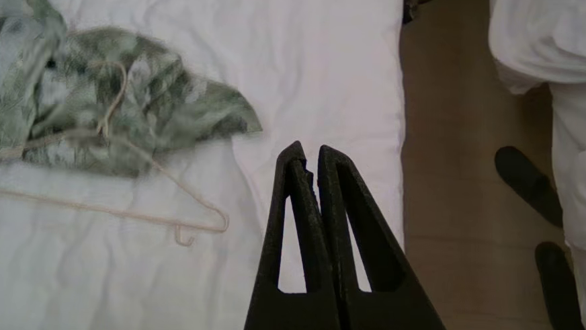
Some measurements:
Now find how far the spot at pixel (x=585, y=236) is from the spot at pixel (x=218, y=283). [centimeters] Looks like 66.1cm.
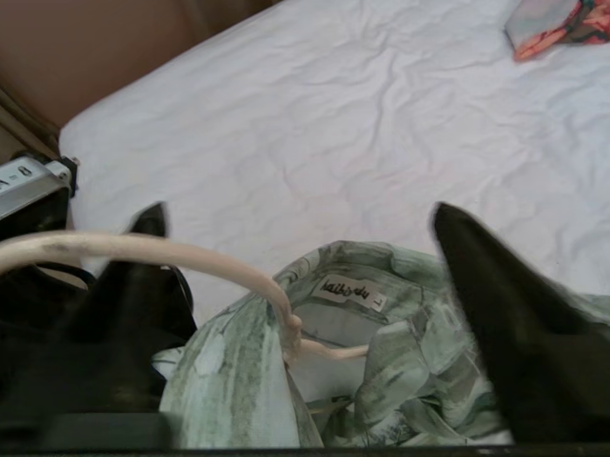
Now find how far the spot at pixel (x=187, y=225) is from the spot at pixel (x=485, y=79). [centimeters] Looks like 53.4cm.
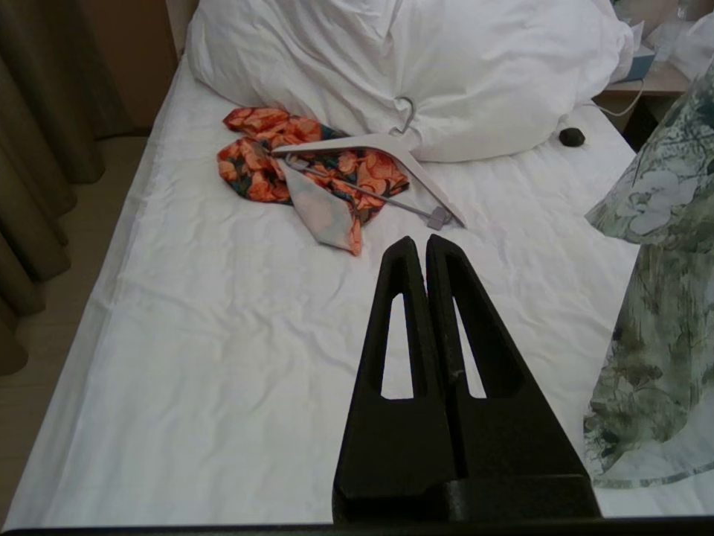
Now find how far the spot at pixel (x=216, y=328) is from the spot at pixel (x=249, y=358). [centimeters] Looks like 7.9cm.
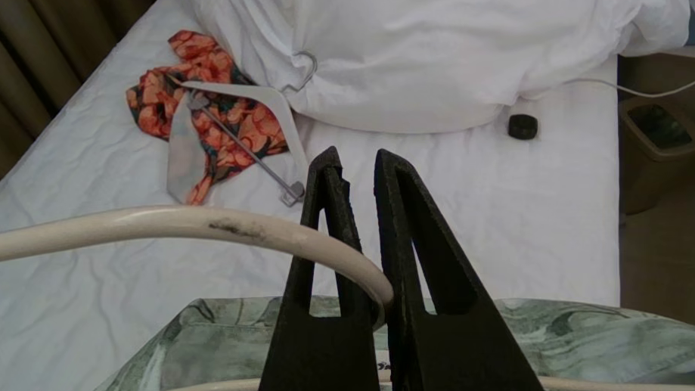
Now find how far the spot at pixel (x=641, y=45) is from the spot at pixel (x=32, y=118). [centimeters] Looks like 179.4cm.
